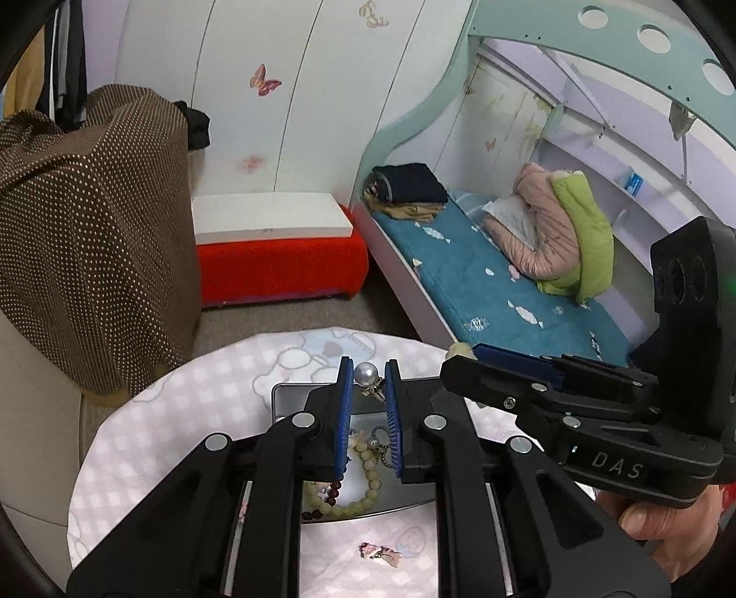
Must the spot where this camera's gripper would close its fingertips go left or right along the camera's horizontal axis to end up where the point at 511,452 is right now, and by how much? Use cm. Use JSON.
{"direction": "right", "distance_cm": 4.0}

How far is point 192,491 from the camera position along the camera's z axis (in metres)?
0.049

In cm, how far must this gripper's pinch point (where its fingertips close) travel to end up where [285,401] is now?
7.6

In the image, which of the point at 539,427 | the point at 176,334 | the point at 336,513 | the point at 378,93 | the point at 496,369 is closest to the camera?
the point at 539,427

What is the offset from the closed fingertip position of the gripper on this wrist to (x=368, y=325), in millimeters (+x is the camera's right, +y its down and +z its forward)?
(1, 98, 1136)

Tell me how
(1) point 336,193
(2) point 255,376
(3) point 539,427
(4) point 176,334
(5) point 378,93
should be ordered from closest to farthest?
(3) point 539,427 < (2) point 255,376 < (4) point 176,334 < (5) point 378,93 < (1) point 336,193

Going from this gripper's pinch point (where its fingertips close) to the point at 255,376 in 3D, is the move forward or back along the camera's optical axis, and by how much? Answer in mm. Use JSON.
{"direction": "forward", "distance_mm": 111}

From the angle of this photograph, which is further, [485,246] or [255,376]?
[485,246]

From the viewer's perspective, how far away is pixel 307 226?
39.61 inches

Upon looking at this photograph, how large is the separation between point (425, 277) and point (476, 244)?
0.434 meters

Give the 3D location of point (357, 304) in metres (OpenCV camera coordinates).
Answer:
(-0.053, 0.040, 1.339)

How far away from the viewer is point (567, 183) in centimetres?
96.2

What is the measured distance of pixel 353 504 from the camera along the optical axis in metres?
0.179

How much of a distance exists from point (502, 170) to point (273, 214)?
1381 mm

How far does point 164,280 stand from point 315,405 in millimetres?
627

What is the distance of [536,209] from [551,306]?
44.1 centimetres

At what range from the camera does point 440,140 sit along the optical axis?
123.2 centimetres

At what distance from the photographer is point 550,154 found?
136.4 cm

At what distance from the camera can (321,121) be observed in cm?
99.1

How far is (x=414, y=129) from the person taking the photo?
3.711 ft

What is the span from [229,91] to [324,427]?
1.157 m

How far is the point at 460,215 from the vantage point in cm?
137.2

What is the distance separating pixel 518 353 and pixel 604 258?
130.4cm

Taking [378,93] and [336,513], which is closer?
[336,513]

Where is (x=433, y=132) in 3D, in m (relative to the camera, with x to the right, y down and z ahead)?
(0.317, -0.797, 1.188)

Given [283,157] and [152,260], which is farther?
[283,157]

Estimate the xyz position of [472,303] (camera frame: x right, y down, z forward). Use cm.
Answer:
(33.8, 2.3, 88.1)
